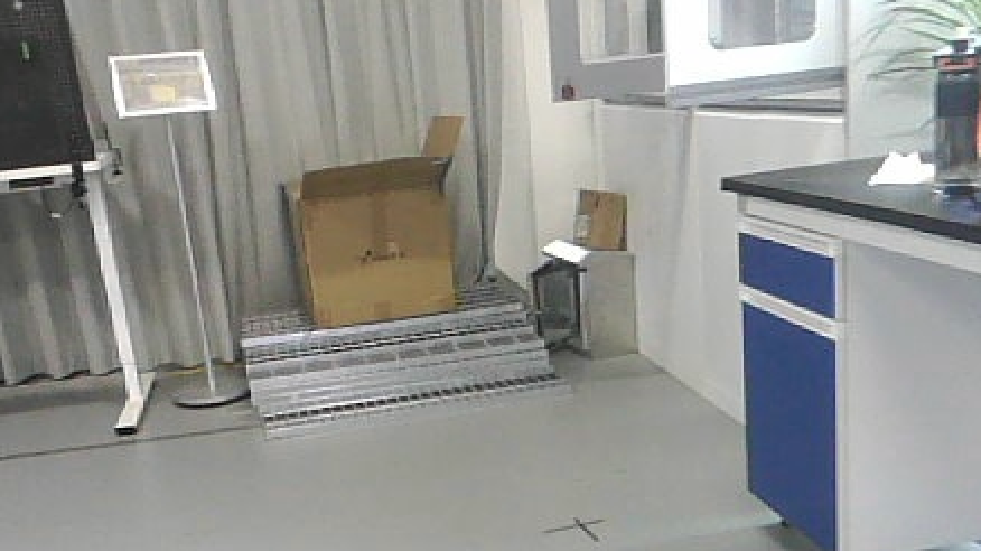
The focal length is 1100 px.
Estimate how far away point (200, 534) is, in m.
2.69
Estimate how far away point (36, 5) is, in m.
3.20
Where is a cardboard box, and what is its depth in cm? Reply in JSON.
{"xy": [377, 231], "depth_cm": 366.6}
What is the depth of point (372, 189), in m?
3.62
